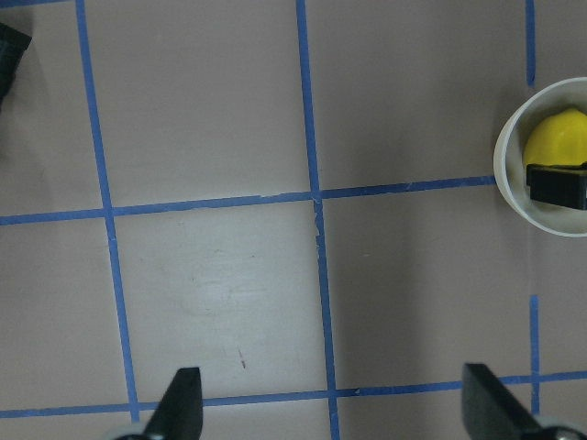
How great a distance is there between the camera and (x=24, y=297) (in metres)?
0.502

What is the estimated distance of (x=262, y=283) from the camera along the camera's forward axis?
494 mm

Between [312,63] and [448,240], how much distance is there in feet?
0.817

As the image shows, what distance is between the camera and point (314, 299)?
495mm

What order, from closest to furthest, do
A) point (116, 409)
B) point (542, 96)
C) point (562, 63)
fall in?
point (542, 96)
point (562, 63)
point (116, 409)

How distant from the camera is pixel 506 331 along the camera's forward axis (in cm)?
49.5

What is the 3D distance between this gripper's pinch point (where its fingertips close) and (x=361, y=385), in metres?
0.379

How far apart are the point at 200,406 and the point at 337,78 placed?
396 mm

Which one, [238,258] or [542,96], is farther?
[238,258]

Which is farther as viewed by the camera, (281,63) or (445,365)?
(445,365)

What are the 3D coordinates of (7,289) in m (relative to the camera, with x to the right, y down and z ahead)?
(-0.340, 0.080, 0.501)

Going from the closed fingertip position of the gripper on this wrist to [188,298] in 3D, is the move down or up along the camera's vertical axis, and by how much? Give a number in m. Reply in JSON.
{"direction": "down", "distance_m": 0.032}

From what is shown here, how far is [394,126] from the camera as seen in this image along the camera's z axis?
47.0 cm

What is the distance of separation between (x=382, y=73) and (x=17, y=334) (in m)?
0.522

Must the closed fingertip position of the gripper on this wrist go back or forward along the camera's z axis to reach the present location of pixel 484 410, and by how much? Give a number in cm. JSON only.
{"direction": "back", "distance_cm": 3.4}

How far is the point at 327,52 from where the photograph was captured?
46.1 cm

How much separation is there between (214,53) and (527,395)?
1.757 feet

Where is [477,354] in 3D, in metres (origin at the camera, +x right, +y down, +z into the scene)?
(0.213, 0.156, 0.499)

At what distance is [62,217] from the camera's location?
0.489 m

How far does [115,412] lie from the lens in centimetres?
51.7

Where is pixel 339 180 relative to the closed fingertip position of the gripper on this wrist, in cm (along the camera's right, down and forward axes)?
(3.7, -10.4, 31.8)

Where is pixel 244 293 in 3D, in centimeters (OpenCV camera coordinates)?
(-6.0, 8.4, 49.6)

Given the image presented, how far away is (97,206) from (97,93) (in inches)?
4.96

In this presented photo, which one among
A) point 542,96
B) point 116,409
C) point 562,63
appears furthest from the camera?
point 116,409

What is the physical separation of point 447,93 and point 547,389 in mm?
365

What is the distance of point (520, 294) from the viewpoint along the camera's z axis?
19.28 inches
